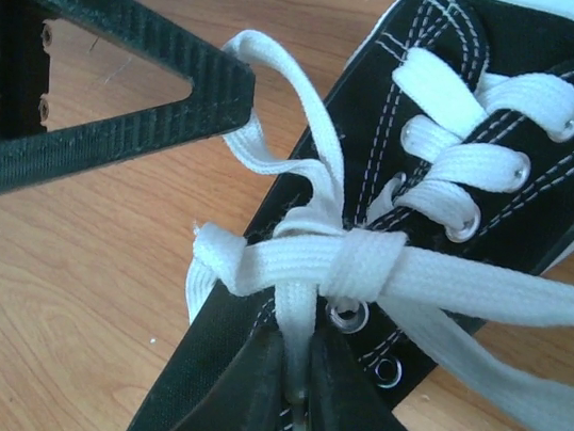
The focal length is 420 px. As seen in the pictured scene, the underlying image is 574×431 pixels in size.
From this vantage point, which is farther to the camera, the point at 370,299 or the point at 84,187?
the point at 84,187

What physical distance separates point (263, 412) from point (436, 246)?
52mm

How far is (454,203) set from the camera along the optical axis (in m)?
0.09

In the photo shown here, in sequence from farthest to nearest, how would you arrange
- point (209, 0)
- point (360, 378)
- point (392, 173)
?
point (209, 0)
point (392, 173)
point (360, 378)

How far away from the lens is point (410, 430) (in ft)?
0.44

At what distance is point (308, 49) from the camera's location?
173 mm

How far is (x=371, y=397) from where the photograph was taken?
2.49 inches

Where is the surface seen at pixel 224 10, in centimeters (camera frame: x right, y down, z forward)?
(-3.0, -9.8, 19.6)

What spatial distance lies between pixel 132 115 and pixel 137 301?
11.1 cm

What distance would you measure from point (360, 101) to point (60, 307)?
0.17 meters

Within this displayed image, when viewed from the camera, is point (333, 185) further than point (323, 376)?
Yes

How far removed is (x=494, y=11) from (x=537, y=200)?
5.0cm

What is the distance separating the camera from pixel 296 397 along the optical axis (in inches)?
3.52

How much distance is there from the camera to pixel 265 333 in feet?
0.29

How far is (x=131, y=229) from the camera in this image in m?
0.19

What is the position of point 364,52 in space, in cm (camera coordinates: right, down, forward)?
(2.5, -5.2, 13.2)

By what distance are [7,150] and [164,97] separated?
12.1cm

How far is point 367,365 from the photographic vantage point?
0.11 meters

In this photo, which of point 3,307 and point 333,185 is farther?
point 3,307

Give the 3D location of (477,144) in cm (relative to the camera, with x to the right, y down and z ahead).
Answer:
(4.2, -1.6, 9.1)

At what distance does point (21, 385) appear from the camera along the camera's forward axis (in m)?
0.20

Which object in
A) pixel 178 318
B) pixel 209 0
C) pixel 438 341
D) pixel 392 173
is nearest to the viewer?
pixel 438 341

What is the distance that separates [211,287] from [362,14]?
0.12 metres
